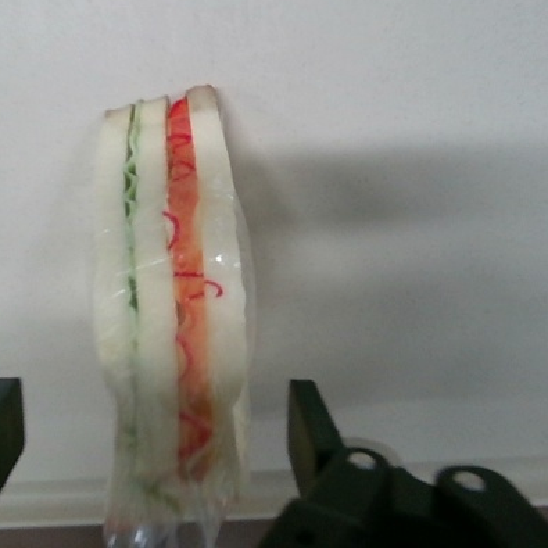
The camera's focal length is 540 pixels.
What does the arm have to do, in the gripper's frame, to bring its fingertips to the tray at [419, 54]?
3.9 inches to the right, then 4.3 inches up, then 2.6 inches forward
